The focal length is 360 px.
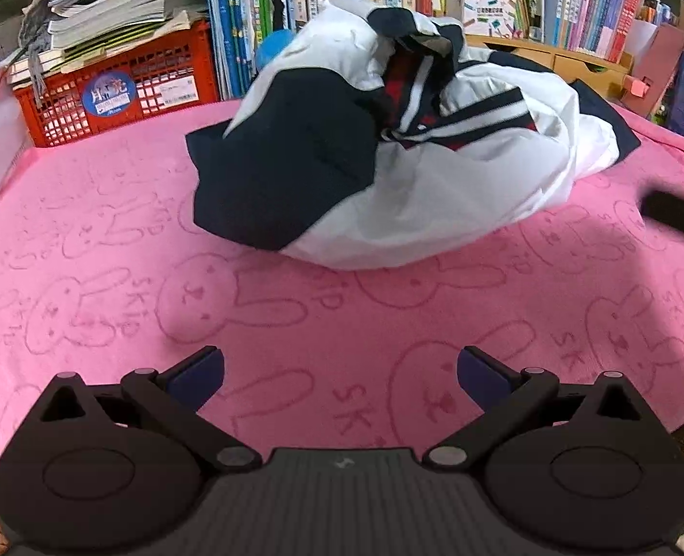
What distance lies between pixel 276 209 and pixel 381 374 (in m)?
0.103

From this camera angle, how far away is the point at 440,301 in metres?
0.214

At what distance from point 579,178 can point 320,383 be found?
330mm

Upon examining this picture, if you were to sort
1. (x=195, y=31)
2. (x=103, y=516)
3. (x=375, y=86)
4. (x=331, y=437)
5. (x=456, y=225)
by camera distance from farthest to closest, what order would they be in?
(x=195, y=31) → (x=375, y=86) → (x=456, y=225) → (x=331, y=437) → (x=103, y=516)

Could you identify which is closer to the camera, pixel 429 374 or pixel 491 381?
pixel 491 381

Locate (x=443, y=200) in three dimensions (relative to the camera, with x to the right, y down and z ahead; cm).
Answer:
(5.6, -4.2, 18.9)

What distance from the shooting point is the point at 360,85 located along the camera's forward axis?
0.222 meters

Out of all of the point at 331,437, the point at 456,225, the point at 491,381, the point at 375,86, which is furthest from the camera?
the point at 375,86

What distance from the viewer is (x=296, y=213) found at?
0.184 metres

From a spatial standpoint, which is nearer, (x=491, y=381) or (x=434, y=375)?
(x=491, y=381)

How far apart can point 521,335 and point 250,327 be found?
16.0 cm

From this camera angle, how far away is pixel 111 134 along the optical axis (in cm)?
43.5

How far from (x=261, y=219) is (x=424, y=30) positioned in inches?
6.37

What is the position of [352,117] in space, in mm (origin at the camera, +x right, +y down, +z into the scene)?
(6, -91, 192)

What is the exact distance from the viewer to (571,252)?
0.239m

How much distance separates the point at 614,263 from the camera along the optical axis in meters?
0.229

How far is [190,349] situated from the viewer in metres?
0.193

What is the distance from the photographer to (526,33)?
51.2cm

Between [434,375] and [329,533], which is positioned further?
[434,375]

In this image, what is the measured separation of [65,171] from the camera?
0.369 m

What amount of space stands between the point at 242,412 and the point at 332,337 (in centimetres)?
6.5

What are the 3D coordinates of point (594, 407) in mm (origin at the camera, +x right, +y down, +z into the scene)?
(60, 31, 66)

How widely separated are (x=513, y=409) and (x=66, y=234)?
1.229ft
